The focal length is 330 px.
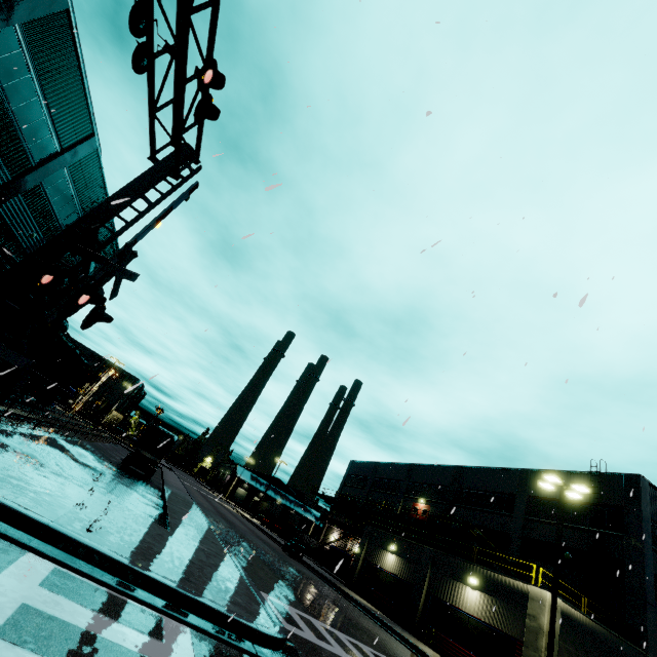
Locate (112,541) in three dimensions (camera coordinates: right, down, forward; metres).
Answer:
(-4.34, 4.28, 6.59)

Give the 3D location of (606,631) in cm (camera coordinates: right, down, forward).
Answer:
(1454, 1589, 1720)

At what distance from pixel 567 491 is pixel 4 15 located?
111 ft

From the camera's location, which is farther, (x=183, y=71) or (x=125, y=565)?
(x=183, y=71)

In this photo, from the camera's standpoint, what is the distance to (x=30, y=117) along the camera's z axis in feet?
55.0

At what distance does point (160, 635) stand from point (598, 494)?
1201 inches

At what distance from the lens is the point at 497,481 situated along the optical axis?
3156cm

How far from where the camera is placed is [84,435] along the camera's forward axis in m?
27.7

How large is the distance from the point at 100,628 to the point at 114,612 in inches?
25.5

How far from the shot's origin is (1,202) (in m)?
18.0

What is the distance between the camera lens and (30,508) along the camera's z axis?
5.87m

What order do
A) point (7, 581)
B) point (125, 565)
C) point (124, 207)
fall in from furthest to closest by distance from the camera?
point (124, 207)
point (125, 565)
point (7, 581)

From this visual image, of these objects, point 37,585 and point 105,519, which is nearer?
point 37,585

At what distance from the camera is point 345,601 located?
68.6 ft

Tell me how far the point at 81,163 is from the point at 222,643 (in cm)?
2682

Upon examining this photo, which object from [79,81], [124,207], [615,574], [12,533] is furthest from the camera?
[615,574]

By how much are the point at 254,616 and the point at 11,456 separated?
739 cm

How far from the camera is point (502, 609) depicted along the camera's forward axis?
1750 centimetres

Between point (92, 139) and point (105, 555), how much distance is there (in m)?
24.5

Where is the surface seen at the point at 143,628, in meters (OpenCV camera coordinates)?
(-2.69, 4.36, 4.77)

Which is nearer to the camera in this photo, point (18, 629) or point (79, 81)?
point (18, 629)

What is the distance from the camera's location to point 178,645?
487 centimetres

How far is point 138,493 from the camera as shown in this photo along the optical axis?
17906mm
